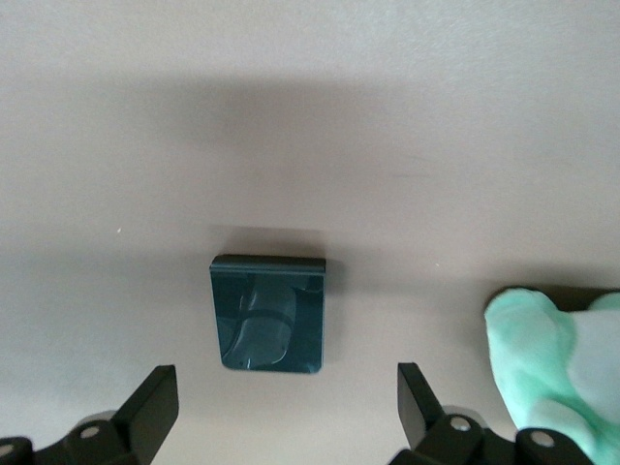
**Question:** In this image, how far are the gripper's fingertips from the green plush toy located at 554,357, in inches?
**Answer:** Around 5 inches, I'd say.

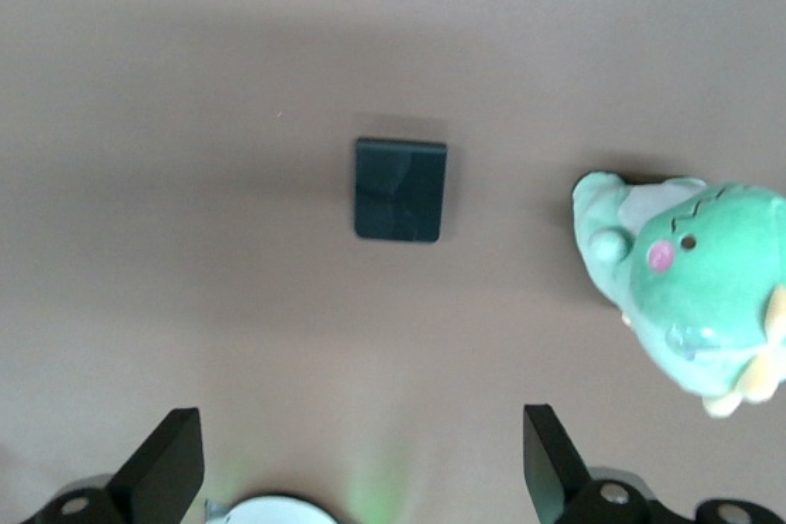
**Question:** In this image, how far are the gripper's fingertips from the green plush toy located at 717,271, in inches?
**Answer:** Around 8 inches, I'd say.

